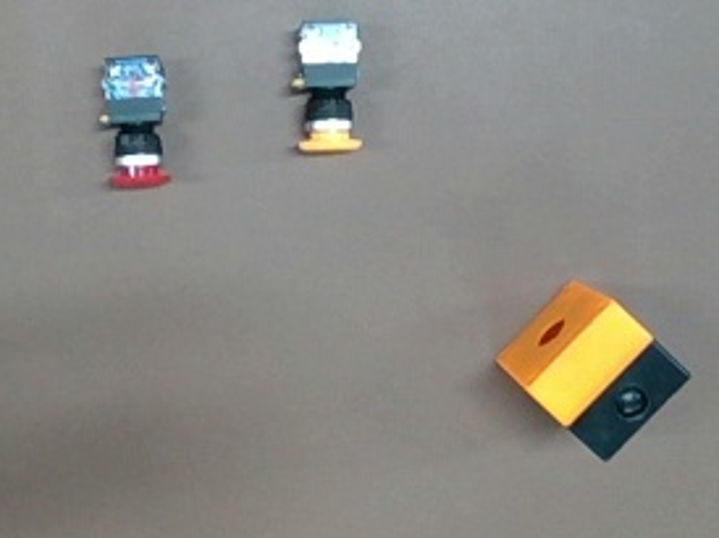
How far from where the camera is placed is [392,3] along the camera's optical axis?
2.062 ft

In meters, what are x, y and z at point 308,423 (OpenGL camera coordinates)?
(-0.035, -0.100, -0.664)

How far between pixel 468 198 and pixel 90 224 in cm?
23.9

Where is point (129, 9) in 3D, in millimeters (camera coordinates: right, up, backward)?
(-142, 161, -611)

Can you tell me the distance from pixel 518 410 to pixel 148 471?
0.796ft

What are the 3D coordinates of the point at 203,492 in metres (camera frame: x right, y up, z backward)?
(-0.103, -0.145, -0.664)

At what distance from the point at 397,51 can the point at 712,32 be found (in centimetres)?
19.6

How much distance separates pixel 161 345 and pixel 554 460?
10.48 inches

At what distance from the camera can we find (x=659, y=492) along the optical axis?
2.289 feet

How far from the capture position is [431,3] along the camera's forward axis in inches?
24.85

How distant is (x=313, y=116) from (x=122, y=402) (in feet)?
0.726

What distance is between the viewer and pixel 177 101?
0.623 m

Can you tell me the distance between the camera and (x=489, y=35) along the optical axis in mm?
638

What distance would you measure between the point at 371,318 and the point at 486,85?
0.537 ft

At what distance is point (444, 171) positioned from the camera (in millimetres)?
649

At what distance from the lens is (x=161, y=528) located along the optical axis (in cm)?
66.4

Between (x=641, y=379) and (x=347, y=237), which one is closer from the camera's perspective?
(x=641, y=379)

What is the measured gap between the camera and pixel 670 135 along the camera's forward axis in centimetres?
66.1

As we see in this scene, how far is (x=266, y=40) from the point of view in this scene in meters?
0.623

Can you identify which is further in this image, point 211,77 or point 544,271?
point 544,271
